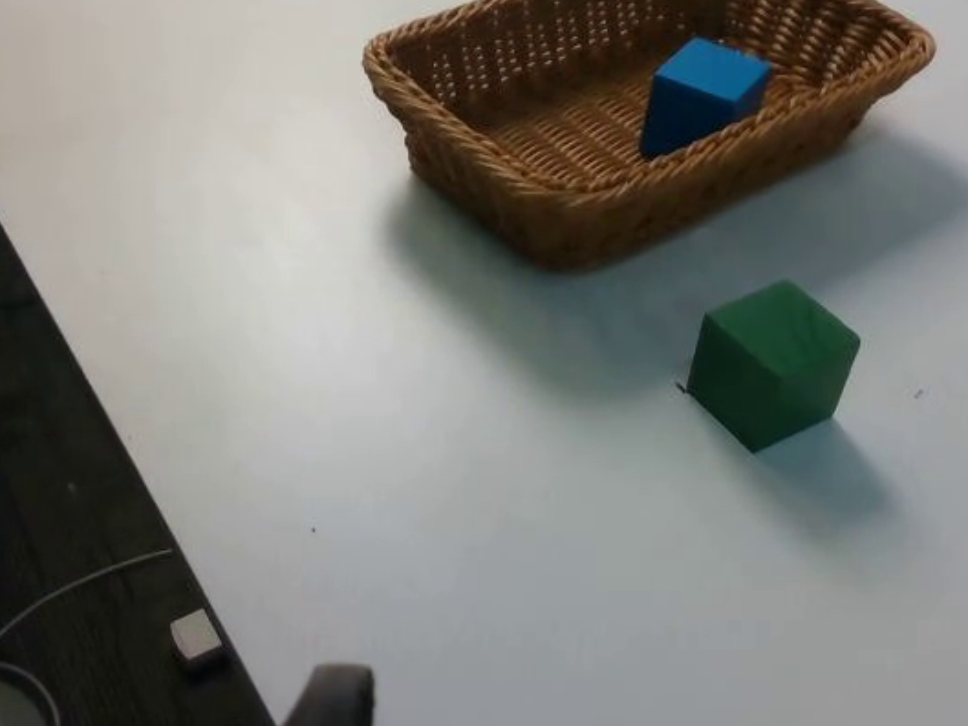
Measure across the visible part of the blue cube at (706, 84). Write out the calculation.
Real span ~ 6.7 cm
Edge pixels: (648, 113), (758, 59)
Span in pixels = sqrt((758 - 648)**2 + (113 - 59)**2) = 123 px
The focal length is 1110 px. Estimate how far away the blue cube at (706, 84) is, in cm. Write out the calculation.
Distance from the camera = focal length * real span / span in pixels = 1110 * 6.7 / 123 = 60.5 cm
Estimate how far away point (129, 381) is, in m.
0.547
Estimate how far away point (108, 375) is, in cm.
55.0
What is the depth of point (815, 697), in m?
0.439
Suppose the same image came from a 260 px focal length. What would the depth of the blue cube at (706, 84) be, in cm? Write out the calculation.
Distance from the camera = focal length * real span / span in pixels = 260 * 6.7 / 123 = 14.2 cm
